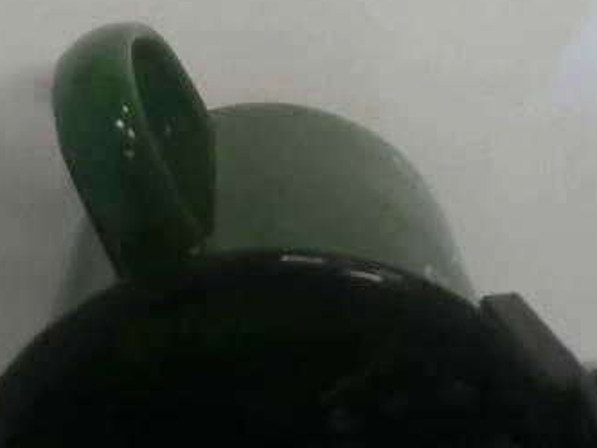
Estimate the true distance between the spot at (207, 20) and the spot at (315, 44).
~24 mm

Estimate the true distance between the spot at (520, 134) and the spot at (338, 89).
~42 mm

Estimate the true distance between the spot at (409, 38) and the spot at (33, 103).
~83 mm

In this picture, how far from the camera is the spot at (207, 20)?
~233 mm

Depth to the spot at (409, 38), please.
~237 mm

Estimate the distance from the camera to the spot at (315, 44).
~236 mm

